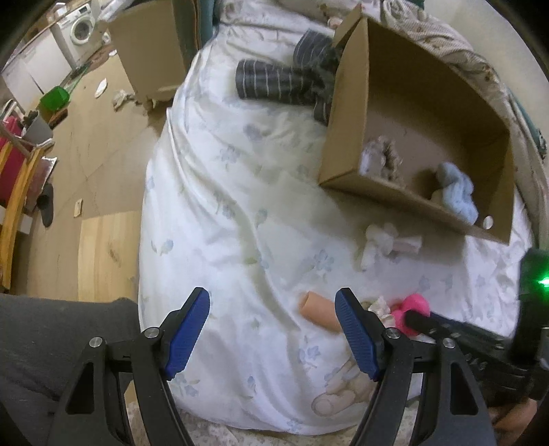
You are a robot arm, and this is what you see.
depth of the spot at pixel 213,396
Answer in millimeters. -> About 150 mm
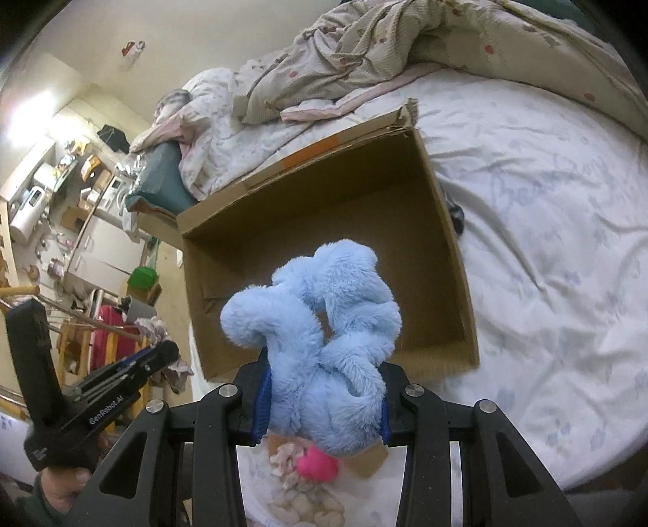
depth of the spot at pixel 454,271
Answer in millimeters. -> About 183 mm
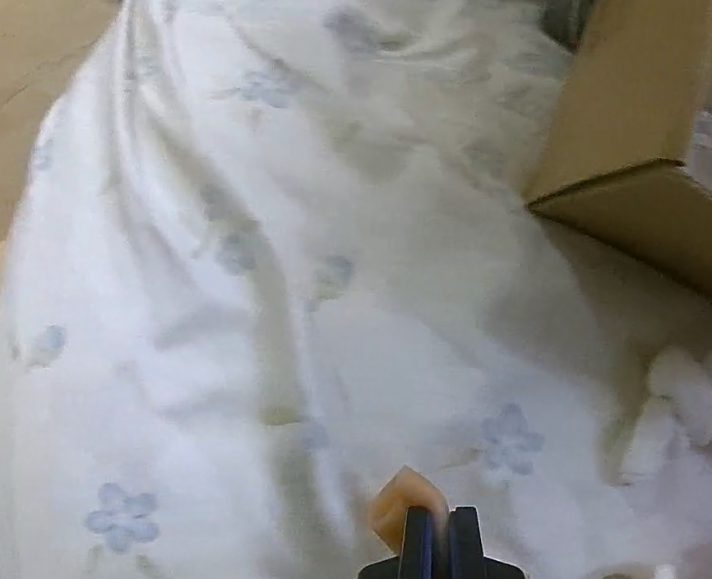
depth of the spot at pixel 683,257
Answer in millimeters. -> About 134 mm
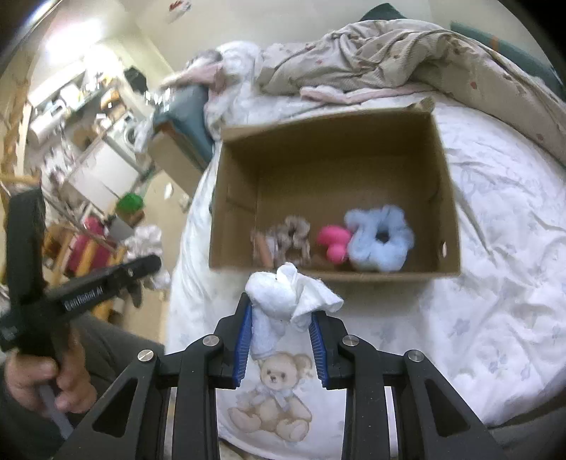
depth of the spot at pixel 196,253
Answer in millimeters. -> About 417 mm
